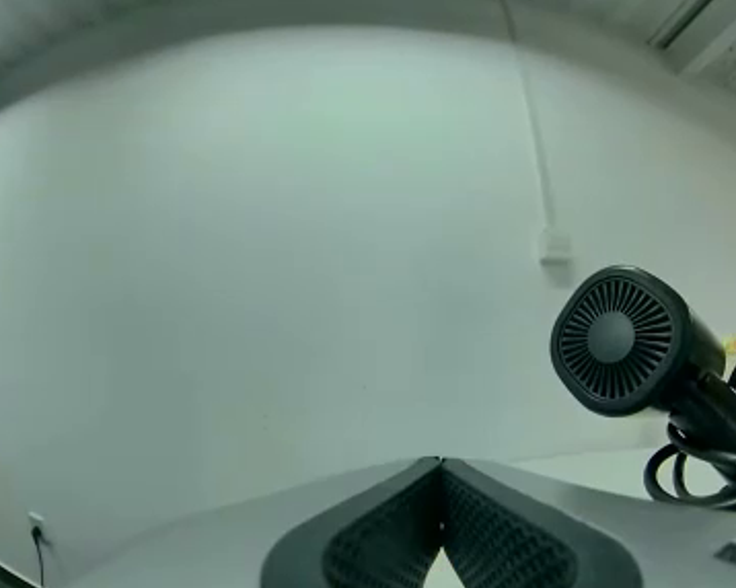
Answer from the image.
depth check: the point at [615, 286] beyond the point at [504, 260]?

no

Range to the point at [449, 309]? In cm, please. Digits only.

74.8

What distance is there between the point at [311, 297] and the point at [346, 297]? In cm, please. Digits only.

8.6

In three-dimensional space, how far apart are the point at [449, 309] and the point at [615, 286]? In cm, please. Digits only.

64.9

I want to know how far the point at [504, 260] is from the point at [356, 410]. In cm, please. Digits only.

53.9

Can you tell if the point at [356, 410] is closer to the camera than the point at [202, 107]?

yes

depth from camera for the point at [311, 297]
In cm, please. Digits only.

77.8

Camera distance of the point at [346, 297]? In cm, please. Digits only.

77.2

